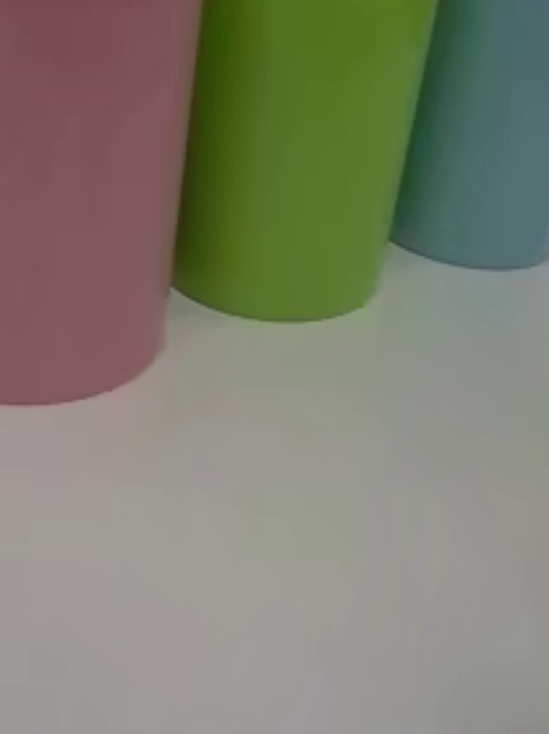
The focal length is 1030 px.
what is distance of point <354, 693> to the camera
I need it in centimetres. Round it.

39 centimeters.

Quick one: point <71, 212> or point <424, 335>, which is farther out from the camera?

Point <424, 335>.

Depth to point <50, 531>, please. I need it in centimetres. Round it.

45 centimeters.

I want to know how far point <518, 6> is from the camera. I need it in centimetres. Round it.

59 centimeters.

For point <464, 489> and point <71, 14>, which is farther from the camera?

Point <464, 489>.

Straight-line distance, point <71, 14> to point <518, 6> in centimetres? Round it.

30 centimeters.

